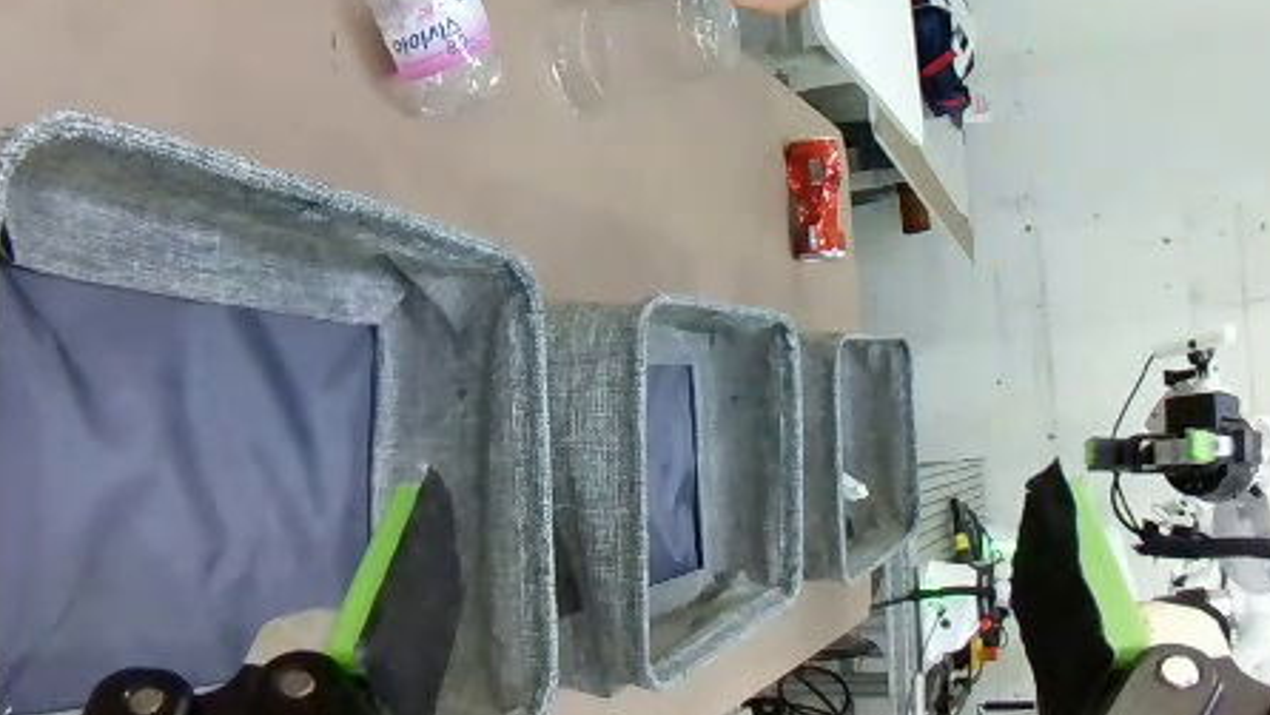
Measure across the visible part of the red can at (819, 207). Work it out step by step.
Real size: about 12.2 cm
Edges: (813, 141), (824, 257)
Apparent size = sqrt((824 - 813)^2 + (257 - 141)^2) = 117 px
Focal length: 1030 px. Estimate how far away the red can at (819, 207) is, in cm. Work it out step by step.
Depth = focal length * real size / apparent size = 1030 * 12.2 / 117 = 107.4 cm
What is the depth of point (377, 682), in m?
0.105
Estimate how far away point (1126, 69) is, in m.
3.502
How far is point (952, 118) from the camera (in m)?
3.176
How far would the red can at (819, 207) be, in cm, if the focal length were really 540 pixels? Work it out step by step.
Depth = focal length * real size / apparent size = 540 * 12.2 / 117 = 56.3 cm
